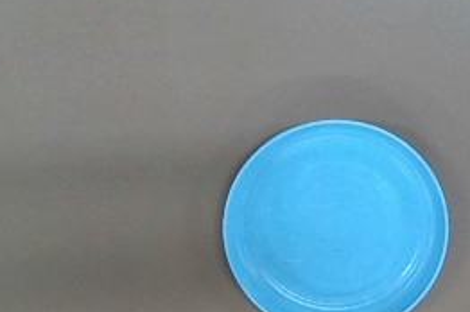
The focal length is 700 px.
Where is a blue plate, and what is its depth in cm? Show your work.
Position in the image: (338, 207)
Edge pixels: (223, 228), (447, 228)
Size in the image = 447 - 223 = 224 px
True size: about 19.7 cm
Depth = focal length * true size / size in the image = 700 * 19.7 / 224 = 61.6 cm
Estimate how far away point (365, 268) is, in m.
0.633
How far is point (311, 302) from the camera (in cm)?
63.7
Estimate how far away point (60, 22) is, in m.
0.599
